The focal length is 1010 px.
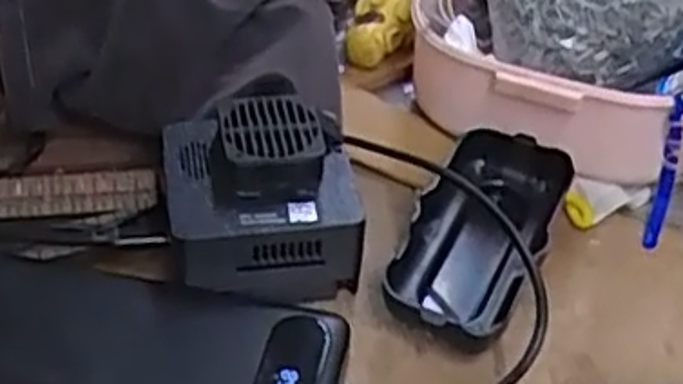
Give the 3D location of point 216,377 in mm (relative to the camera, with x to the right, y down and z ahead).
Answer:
(-44, 66, 356)

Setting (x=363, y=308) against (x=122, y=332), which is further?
(x=363, y=308)

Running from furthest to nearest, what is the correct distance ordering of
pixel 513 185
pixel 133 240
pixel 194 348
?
1. pixel 513 185
2. pixel 133 240
3. pixel 194 348

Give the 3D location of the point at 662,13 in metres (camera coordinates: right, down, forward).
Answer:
(0.136, -0.076, 0.447)

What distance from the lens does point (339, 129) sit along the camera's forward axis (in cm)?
44.3

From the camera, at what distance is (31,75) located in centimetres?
46.0

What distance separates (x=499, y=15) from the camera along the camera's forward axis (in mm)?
470

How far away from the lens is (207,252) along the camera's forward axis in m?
0.390

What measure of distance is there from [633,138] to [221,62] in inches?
7.13

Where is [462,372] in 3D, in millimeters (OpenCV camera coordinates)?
(46, 69, 393)

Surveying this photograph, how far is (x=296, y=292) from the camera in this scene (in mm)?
417

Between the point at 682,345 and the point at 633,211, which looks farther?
the point at 633,211

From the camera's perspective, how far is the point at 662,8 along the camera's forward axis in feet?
1.468

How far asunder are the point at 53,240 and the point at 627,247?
248 millimetres

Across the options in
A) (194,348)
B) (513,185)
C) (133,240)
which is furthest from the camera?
(513,185)

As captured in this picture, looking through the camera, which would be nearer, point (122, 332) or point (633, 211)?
point (122, 332)

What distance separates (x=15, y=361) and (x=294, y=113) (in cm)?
14.7

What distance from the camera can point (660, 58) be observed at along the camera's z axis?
18.09 inches

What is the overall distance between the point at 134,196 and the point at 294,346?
0.410 ft

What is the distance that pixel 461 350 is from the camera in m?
0.396

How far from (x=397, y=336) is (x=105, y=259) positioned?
0.401 feet

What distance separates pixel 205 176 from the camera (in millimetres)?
406
